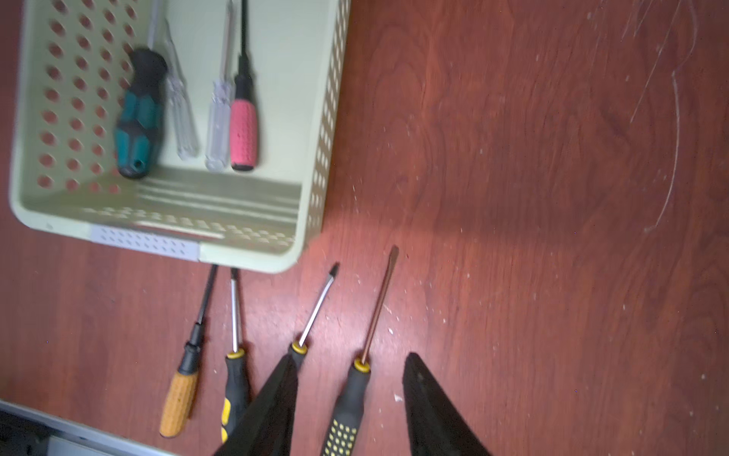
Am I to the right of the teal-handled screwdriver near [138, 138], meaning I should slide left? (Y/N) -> Y
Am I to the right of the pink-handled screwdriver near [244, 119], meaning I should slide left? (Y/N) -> Y
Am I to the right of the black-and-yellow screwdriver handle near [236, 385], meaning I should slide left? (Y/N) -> Y
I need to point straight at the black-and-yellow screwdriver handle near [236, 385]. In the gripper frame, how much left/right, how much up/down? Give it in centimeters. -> Shift 10.7 centimeters to the left and 13.3 centimeters down.
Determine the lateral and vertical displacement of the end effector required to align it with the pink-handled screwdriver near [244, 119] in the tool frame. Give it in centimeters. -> The sideways and vertical offset from the gripper's axis to the pink-handled screwdriver near [244, 119] is 9.7 centimeters to the left and 6.6 centimeters up.
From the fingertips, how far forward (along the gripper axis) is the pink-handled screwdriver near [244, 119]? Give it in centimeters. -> The pink-handled screwdriver near [244, 119] is 17.0 centimeters ahead.
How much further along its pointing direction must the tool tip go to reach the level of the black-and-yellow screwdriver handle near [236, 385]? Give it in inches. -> Around 3.2 inches to go.
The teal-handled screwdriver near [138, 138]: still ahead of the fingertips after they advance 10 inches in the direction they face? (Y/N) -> N
